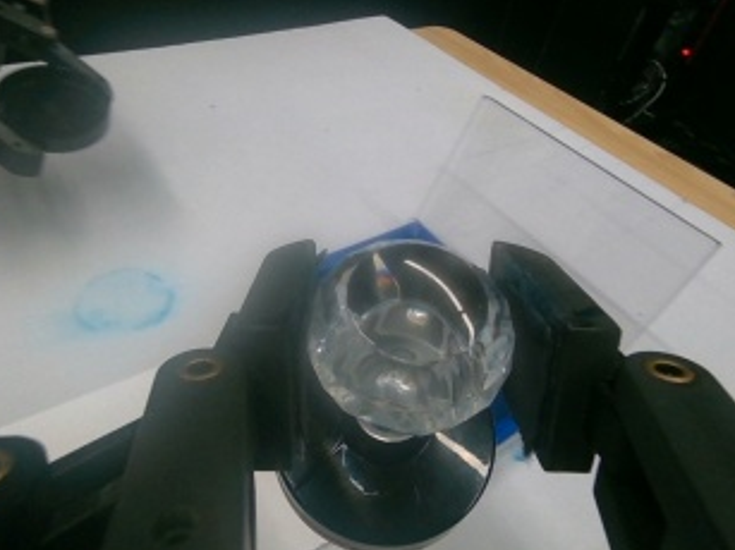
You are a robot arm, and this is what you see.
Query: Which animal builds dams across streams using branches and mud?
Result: The beaver
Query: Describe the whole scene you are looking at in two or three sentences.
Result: My black gripper fingers are on either side of a clear, faceted object that sits above a shiny, dark round base, with something blue beneath it. White paper covers most of the work surface, with a faint blue ring on the left and a transparent sheet on the right. A strip of light wood shows along the edge, and the background is dark.
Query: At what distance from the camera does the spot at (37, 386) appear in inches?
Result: 9.0 inches.
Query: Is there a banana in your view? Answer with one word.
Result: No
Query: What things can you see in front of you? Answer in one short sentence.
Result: I see a clear faceted object on a round dark base, something flat and blue, a clear sheet, white paper with a blue ring mark, and black gripper parts.
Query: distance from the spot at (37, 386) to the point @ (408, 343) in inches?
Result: 8.4 inches.
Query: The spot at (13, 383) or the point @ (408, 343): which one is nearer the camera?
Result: The point @ (408, 343).
